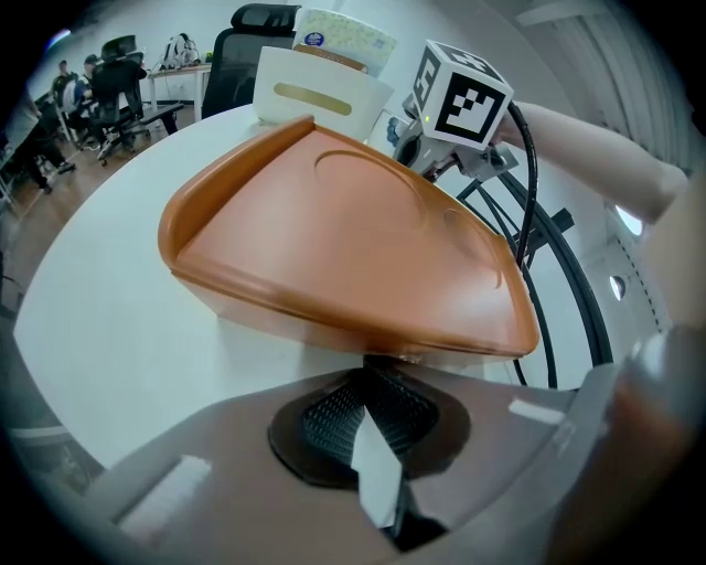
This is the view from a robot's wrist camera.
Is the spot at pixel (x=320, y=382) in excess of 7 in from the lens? nope
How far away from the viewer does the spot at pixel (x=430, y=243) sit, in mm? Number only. 103
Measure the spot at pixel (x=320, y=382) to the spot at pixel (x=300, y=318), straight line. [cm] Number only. 4.1
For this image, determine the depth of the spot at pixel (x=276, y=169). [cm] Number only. 8.0
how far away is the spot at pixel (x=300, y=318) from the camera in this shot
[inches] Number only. 2.5
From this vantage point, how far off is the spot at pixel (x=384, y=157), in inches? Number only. 4.3
